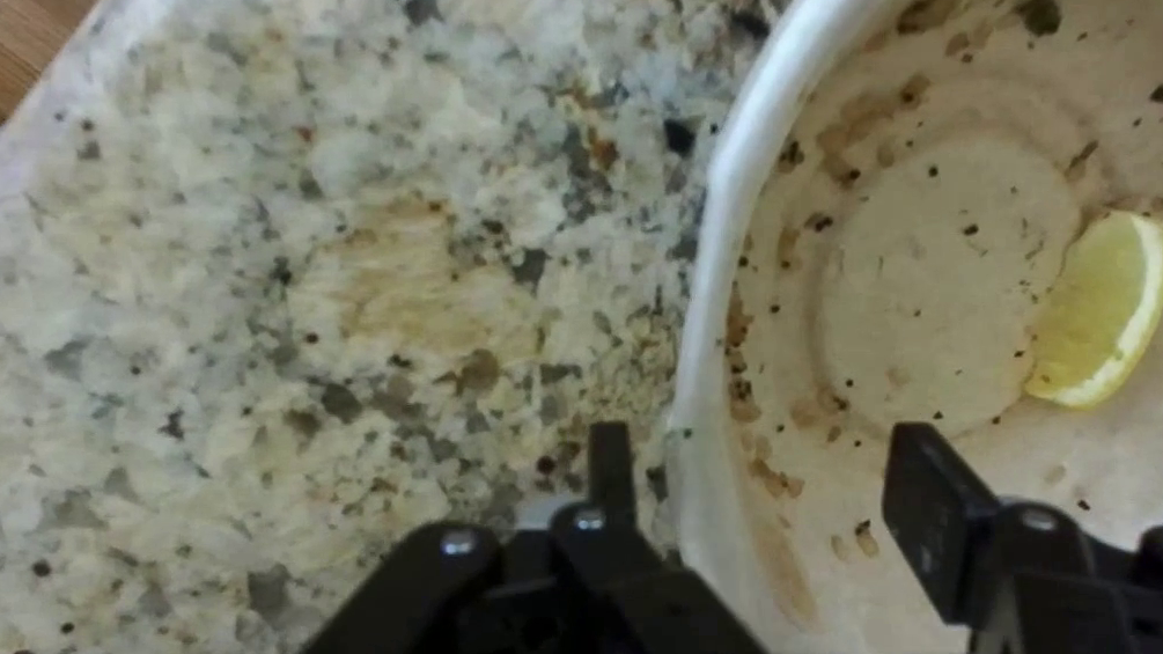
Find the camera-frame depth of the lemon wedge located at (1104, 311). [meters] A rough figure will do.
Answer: 0.23 meters, roughly.
